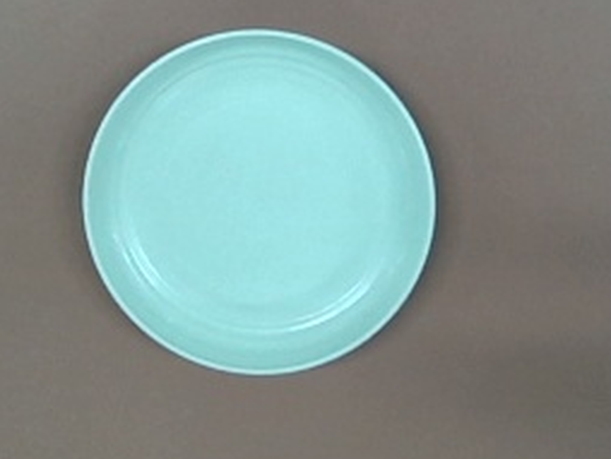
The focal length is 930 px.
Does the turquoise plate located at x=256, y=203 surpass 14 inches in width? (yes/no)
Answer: No
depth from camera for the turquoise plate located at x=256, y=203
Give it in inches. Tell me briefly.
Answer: About 21.5 inches.
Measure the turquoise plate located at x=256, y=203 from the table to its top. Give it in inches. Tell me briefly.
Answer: I'd say 0.7 inches.
